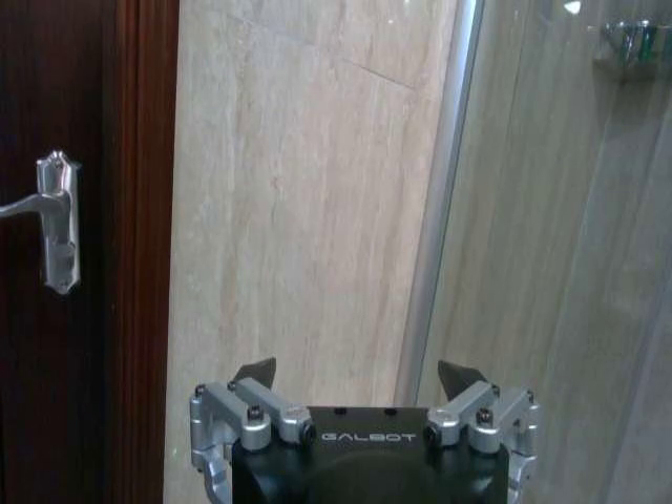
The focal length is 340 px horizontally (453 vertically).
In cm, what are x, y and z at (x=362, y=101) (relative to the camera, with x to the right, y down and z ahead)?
(3.6, -19.1, 56.1)

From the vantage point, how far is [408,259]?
684 millimetres

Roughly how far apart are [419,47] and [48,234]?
1.962 ft

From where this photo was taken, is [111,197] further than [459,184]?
No

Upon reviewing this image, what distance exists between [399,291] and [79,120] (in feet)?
1.787

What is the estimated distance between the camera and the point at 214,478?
150 millimetres

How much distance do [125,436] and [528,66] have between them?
77.9 cm

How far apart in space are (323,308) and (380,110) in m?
0.270

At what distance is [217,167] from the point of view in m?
0.452

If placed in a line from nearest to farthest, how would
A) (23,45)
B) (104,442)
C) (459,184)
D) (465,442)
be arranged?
(465,442)
(23,45)
(104,442)
(459,184)

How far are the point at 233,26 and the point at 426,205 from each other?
0.422m

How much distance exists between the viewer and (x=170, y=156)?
40.6 cm

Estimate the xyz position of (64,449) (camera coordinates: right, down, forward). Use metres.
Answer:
(-0.395, 0.207, 0.488)

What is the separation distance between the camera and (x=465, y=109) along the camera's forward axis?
2.144 feet

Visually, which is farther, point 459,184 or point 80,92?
point 459,184

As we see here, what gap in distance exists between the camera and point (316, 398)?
0.610 meters

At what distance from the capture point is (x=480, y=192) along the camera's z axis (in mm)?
677

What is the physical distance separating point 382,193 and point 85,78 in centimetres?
44.6

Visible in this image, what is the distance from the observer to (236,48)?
44.0 cm

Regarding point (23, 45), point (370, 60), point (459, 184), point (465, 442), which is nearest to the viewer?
point (465, 442)

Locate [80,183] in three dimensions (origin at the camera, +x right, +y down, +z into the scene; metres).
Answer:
(-0.337, -0.072, 0.440)

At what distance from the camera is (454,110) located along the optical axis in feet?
2.135
